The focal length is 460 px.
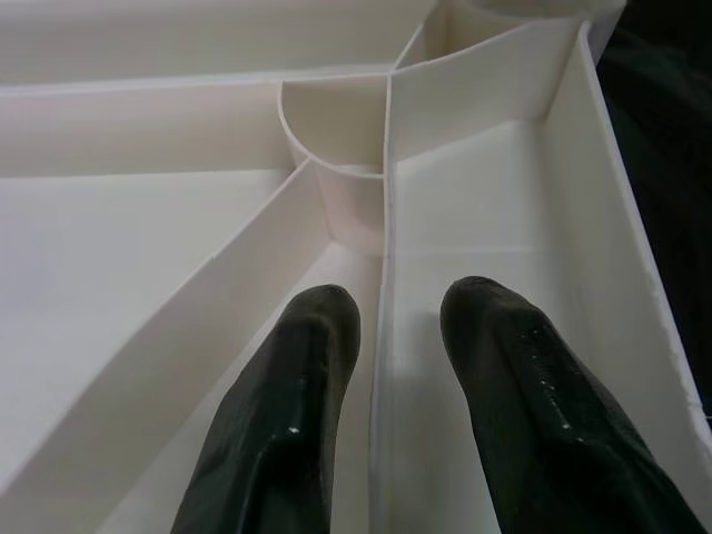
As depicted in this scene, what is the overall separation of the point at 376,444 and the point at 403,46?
0.413 ft

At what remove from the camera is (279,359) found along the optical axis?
0.07 m

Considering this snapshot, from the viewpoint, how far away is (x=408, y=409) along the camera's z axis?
101 millimetres

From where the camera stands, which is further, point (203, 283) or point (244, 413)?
point (203, 283)

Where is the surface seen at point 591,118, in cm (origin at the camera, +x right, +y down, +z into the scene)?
(6.9, -4.5, 13.4)

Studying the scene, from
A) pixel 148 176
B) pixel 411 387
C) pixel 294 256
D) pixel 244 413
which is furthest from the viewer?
pixel 148 176

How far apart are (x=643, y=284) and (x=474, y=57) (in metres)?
0.09

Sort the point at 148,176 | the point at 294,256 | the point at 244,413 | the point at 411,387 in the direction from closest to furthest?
the point at 244,413, the point at 411,387, the point at 294,256, the point at 148,176

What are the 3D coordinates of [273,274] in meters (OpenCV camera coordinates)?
(-0.027, 0.002, 0.139)

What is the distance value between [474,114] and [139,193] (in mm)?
137

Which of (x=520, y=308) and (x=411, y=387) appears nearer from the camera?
(x=520, y=308)

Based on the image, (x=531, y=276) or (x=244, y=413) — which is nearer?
(x=244, y=413)

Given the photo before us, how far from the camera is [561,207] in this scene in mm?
145

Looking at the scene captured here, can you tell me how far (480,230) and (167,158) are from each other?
5.02 inches

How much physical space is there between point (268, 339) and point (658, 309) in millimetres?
73

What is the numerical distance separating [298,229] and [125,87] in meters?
0.09

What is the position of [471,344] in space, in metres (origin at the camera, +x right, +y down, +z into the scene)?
(0.021, 0.014, 0.085)

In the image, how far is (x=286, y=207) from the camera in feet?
0.46

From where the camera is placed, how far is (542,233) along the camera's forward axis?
0.14 meters

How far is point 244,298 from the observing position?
0.13 m

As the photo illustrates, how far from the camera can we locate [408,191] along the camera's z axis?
15.3 cm

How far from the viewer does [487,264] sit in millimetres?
137

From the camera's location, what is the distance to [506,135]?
16.3 centimetres
